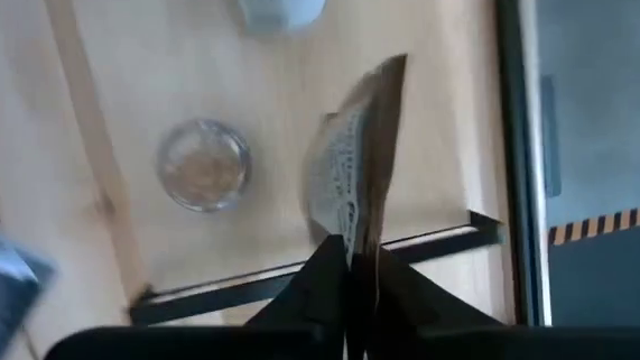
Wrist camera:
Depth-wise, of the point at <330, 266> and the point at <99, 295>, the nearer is the point at <330, 266>.
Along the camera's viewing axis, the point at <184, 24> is 33 centimetres out.
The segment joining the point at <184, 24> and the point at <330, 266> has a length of 33 centimetres.
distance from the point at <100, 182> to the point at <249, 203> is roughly 14 centimetres
